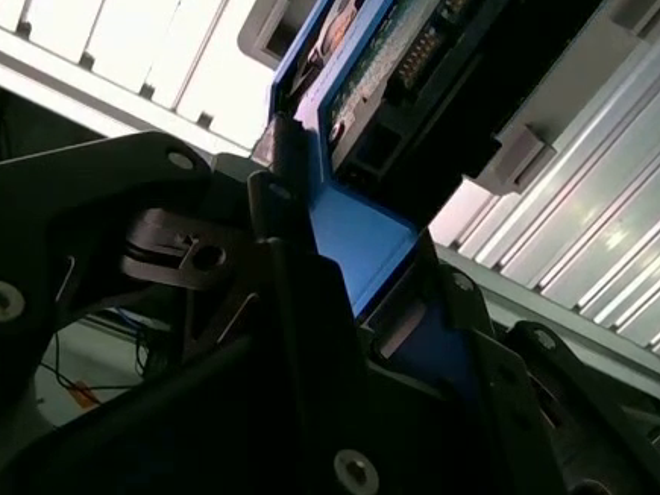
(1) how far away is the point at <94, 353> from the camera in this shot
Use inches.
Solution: That's 54.1 in.
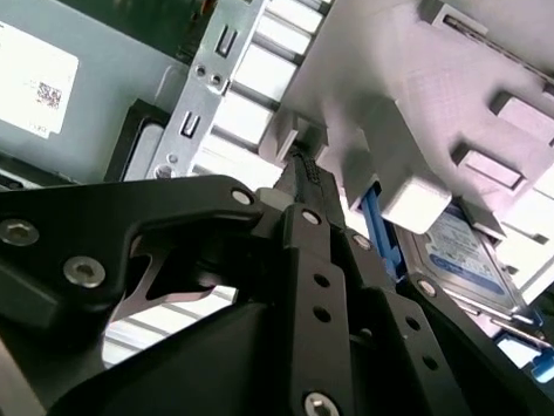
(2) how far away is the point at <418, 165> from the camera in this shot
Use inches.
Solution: That's 9.6 in.
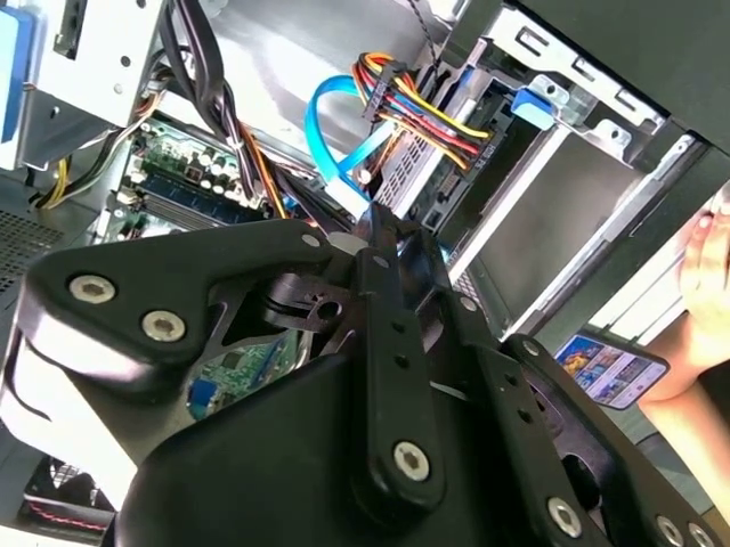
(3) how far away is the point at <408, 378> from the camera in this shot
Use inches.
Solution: That's 3.1 in.
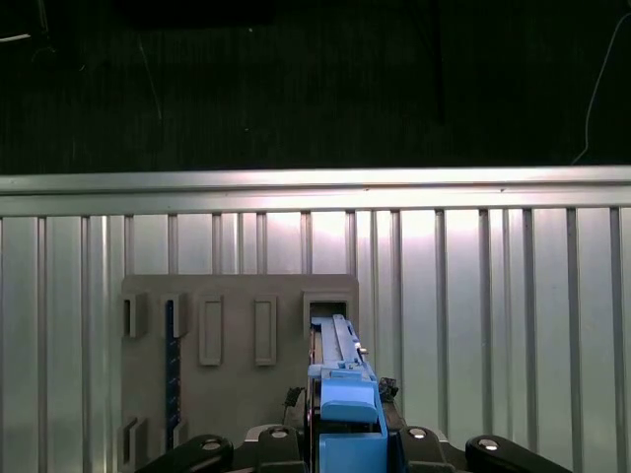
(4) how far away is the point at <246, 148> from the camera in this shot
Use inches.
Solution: That's 45.6 in.
